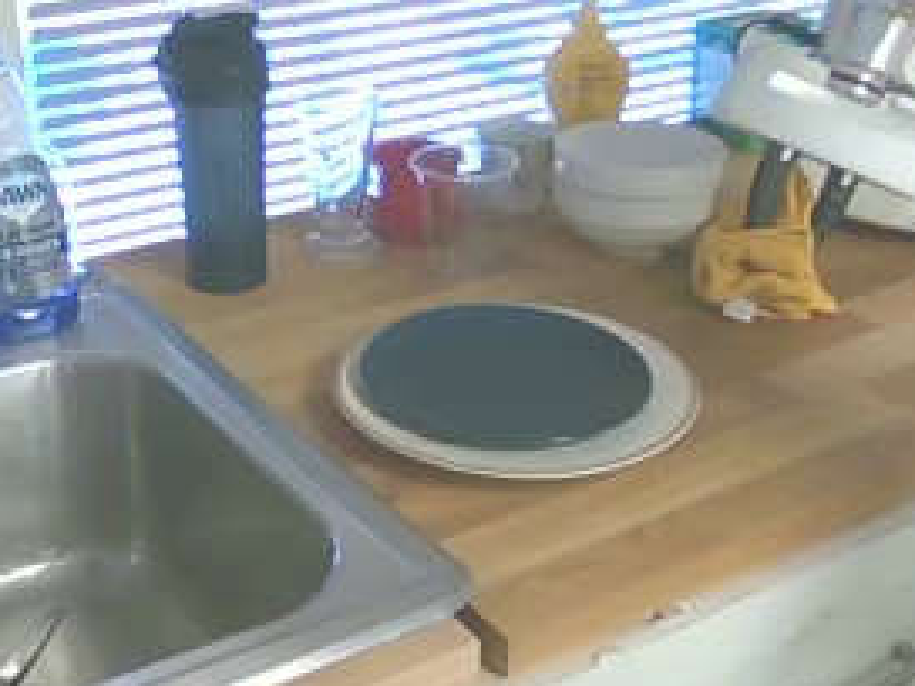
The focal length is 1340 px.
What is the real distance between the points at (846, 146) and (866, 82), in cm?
5.4
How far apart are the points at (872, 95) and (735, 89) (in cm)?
11.3
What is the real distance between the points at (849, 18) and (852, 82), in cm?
5.2
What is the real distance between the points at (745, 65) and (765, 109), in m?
0.040
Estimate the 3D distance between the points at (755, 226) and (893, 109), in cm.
14.6
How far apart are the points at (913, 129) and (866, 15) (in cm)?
11.0
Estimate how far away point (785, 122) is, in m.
1.111
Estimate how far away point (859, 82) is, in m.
1.096
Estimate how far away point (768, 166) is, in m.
1.124
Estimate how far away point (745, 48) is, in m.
1.115
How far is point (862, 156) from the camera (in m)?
1.118
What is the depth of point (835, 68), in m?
1.104
